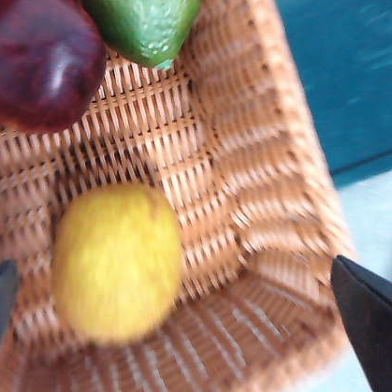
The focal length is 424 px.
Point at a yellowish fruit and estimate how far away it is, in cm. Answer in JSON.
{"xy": [116, 261], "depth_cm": 17.7}
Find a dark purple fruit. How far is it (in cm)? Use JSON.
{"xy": [36, 57], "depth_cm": 16.4}
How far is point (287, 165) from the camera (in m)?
0.200
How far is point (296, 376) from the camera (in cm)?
19.0
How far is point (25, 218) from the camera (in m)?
0.218
